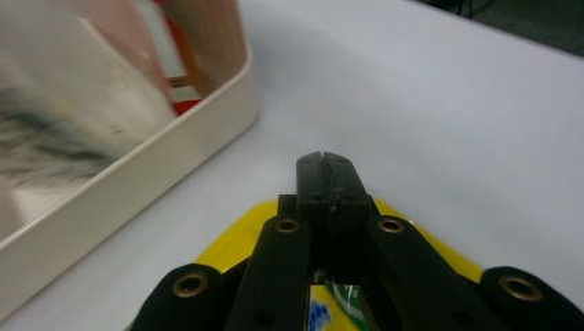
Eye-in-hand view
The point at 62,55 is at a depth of 8.6 inches.
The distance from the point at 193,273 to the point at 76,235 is 5.3 inches.
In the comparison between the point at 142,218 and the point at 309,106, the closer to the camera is the point at 142,218.
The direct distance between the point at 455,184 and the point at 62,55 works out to 11.0 inches.
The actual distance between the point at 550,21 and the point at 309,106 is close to 57.9 inches.
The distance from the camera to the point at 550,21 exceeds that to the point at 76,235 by 39.7 inches.
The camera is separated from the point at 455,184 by 6.6 inches.
